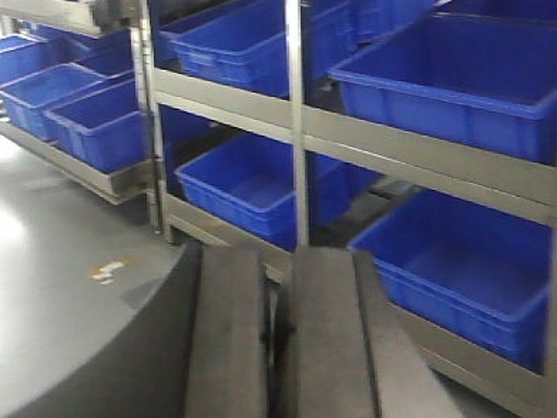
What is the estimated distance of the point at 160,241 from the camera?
7.101 feet

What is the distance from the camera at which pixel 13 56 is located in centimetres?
303.4

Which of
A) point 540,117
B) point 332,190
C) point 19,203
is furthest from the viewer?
point 19,203

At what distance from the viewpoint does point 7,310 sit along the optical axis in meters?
1.84

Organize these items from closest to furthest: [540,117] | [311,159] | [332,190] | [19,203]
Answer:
1. [540,117]
2. [311,159]
3. [332,190]
4. [19,203]

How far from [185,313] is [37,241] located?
2247 mm

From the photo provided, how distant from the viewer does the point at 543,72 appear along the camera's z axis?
1.39 meters

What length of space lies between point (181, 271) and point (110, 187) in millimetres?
2053

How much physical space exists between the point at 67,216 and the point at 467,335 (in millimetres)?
1500

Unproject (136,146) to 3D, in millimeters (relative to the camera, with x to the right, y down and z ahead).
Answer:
(-438, -192, 2142)

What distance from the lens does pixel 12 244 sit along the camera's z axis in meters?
2.20

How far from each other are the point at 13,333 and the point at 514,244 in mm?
1193

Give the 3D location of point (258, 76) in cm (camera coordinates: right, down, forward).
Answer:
(-4.6, -31.1, 162.8)

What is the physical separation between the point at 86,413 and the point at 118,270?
199.9cm

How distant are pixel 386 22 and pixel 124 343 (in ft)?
6.08

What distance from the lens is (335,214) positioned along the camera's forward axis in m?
1.80

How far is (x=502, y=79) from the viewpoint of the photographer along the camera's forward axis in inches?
57.56

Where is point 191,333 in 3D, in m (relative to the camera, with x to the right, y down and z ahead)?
(-0.011, 0.015, 0.090)

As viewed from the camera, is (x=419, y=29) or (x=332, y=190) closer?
(x=419, y=29)

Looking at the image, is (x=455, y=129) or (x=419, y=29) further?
(x=419, y=29)

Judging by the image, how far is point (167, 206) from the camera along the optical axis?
6.736 ft

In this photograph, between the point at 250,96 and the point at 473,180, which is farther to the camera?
the point at 250,96

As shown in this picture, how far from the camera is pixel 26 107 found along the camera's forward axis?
240.3 centimetres
